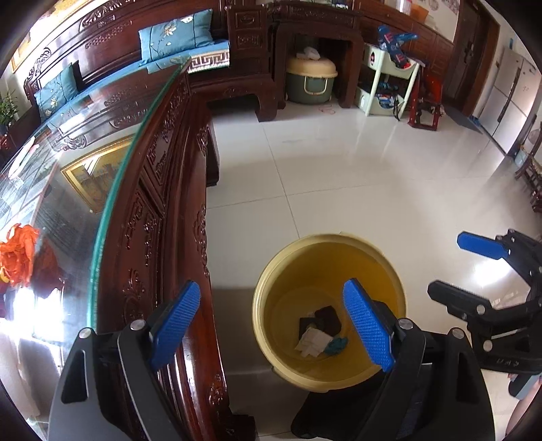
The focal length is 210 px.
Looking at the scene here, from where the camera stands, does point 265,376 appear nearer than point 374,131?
Yes

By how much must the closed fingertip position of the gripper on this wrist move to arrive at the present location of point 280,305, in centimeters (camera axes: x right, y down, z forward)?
(2.2, 17.5, 39.7)

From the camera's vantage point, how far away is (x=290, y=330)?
0.505 m

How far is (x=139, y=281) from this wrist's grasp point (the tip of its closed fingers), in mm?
142

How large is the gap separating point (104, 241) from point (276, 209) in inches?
26.22

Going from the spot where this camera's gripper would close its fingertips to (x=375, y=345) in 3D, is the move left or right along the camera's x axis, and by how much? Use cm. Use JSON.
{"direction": "right", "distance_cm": 4.4}

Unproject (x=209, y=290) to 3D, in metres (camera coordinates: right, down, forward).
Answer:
(-0.101, 0.103, 0.316)

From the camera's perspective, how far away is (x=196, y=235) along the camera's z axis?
33.6cm

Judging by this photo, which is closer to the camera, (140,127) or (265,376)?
(140,127)

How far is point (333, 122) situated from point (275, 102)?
0.369 meters

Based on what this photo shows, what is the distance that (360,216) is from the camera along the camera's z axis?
74.9 cm

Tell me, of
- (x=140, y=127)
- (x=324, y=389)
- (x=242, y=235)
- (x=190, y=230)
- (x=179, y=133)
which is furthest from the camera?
(x=242, y=235)

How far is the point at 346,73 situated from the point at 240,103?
72.3cm

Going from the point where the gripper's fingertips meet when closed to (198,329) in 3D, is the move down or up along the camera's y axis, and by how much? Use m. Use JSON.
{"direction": "down", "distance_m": 0.106}

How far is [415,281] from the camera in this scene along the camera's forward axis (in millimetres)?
608

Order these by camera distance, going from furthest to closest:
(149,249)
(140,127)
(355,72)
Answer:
1. (355,72)
2. (149,249)
3. (140,127)

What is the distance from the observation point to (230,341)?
1.706 feet

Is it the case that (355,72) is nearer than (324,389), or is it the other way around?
(324,389)

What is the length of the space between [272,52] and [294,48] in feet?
0.829

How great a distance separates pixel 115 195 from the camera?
4.99 inches

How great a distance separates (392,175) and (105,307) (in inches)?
43.21

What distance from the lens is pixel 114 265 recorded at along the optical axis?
11.6cm

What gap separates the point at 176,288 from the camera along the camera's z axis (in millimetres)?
237

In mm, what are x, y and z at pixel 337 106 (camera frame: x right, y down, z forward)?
(451, -834, 1222)

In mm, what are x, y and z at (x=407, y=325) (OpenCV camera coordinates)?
(57, 41, 67)

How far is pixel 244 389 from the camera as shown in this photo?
0.447 meters

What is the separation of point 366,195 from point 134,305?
86.2 centimetres
